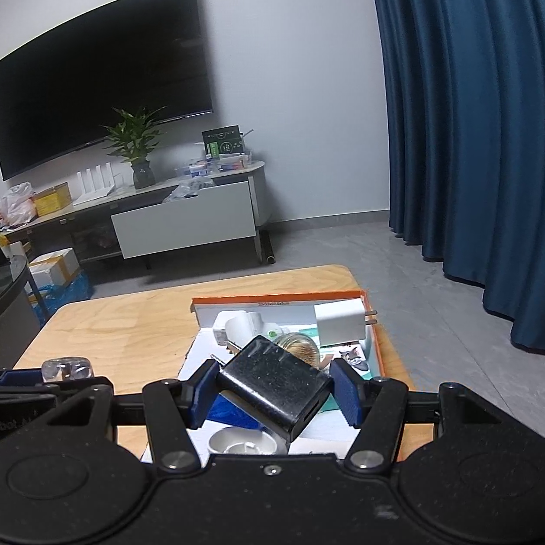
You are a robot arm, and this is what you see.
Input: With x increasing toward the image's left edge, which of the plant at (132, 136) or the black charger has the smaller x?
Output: the black charger
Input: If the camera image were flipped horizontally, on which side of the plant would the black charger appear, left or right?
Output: left
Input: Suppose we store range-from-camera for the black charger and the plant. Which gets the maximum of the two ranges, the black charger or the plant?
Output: the plant
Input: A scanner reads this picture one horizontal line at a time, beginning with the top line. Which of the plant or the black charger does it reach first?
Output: the plant
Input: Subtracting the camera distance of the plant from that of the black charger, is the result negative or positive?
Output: negative
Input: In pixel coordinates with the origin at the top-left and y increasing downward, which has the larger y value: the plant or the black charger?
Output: the black charger
